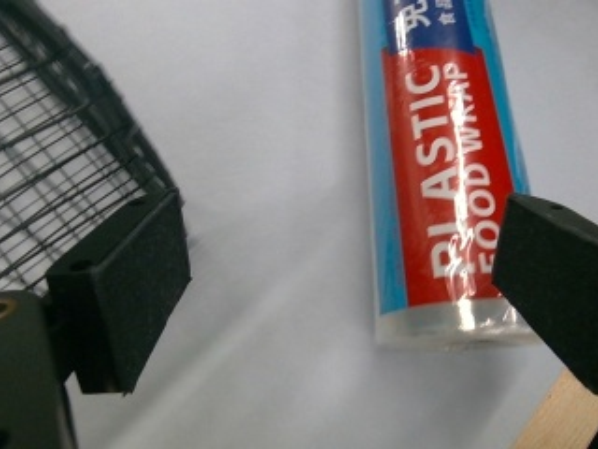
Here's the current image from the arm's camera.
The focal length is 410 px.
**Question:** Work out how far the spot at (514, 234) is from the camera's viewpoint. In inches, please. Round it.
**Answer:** The spot at (514, 234) sits about 4 in away.

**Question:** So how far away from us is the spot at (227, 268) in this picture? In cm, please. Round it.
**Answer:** About 18 cm from the camera.

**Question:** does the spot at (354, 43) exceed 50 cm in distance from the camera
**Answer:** nope

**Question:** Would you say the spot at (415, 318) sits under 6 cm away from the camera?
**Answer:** nope

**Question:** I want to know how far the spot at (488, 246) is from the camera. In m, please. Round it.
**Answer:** About 0.12 m.

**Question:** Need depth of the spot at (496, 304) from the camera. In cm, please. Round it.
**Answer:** 12 cm from the camera.

